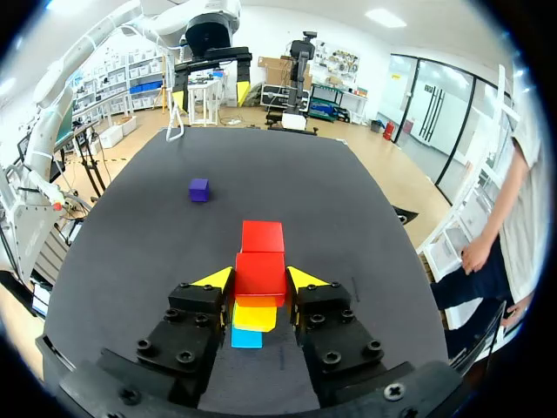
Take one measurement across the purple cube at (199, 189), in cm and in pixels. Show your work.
Physical size ~ 4.0 cm
Opposite edges: (199, 178), (199, 201)
Apparent size = 201 - 178 = 23 px
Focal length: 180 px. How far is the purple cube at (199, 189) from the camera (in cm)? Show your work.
Depth = focal length * physical size / apparent size = 180 * 4.0 / 23 = 31.3 cm
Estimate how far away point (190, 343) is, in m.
0.05
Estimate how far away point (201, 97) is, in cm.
332.4
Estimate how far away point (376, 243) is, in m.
0.29
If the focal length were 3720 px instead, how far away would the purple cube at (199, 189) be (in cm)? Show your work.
Depth = focal length * physical size / apparent size = 3720 * 4.0 / 23 = 647.0 cm
